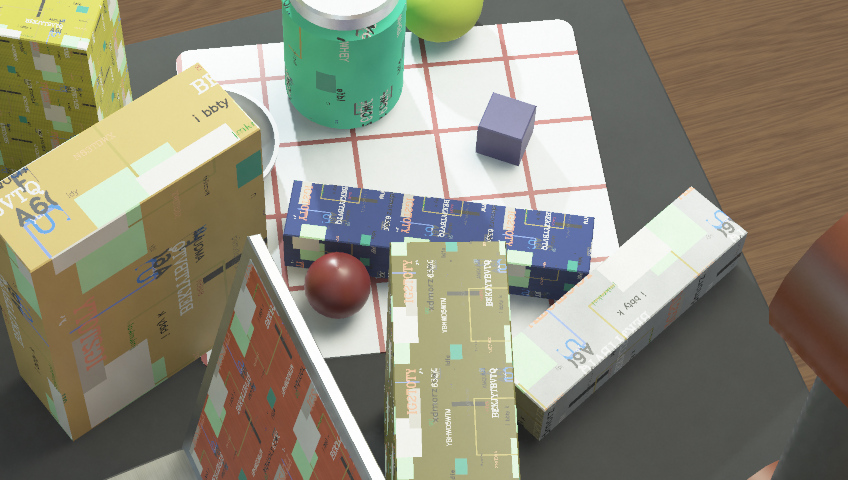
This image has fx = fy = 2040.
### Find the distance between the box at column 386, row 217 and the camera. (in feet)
4.3 feet

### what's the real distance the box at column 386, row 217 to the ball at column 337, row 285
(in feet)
0.2 feet

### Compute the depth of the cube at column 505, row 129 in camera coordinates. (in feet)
4.5 feet

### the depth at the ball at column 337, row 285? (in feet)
4.2 feet

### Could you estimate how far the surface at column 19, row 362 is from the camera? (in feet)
4.2 feet

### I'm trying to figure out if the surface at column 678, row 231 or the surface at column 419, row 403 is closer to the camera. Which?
the surface at column 419, row 403

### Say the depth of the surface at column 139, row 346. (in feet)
4.1 feet

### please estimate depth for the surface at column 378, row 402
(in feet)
4.2 feet

